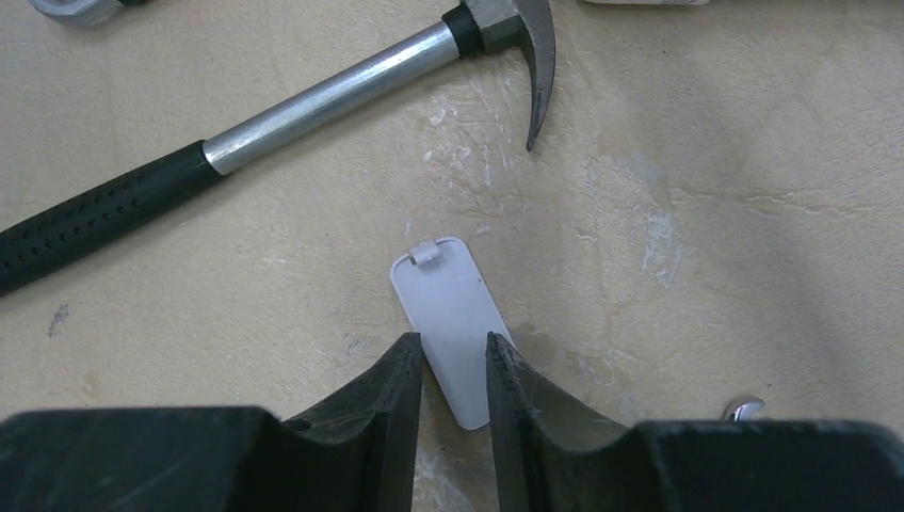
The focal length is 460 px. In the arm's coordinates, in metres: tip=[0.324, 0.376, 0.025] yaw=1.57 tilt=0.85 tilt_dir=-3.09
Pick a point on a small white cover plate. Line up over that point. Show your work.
Small white cover plate: pixel (448, 299)
Spot straight below the gripper: (455, 342)
Offset right in the image ≈ -0.003 m
Offset up in the image ≈ 0.014 m
Image right, in the arm's axes = (cos(yaw), sin(yaw)) = (cos(1.57), sin(1.57)) = (0.001, 1.000)
Image up, in the arm's axes = (-sin(yaw), cos(yaw)) = (-1.000, 0.001)
Move = offset right × image right + offset up × image up = -0.003 × (0.001, 1.000) + 0.014 × (-1.000, 0.001) = (-0.014, -0.003) m
Target = tip + move = (0.324, 0.376) + (-0.014, -0.003) = (0.310, 0.373) m
Length of the move = √((-0.014)² + (-0.003)²) = 0.014 m
Lined up before moving (within 0.02 m)? 0.014 < 0.02, so yes
